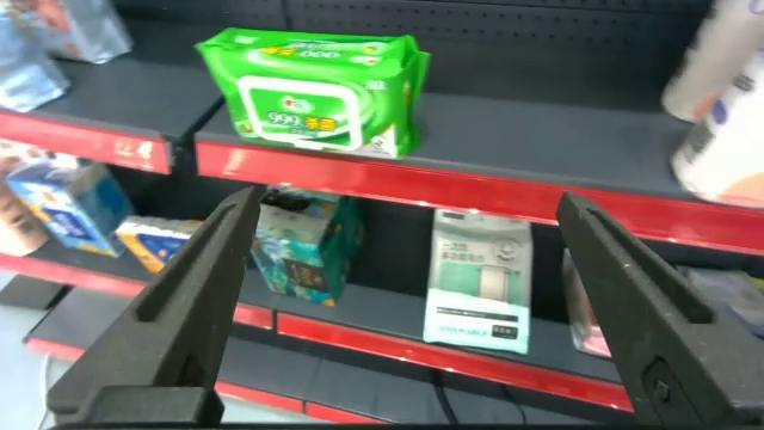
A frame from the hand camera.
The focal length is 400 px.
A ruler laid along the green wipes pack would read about 178 mm.
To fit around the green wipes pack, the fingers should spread 104 mm.
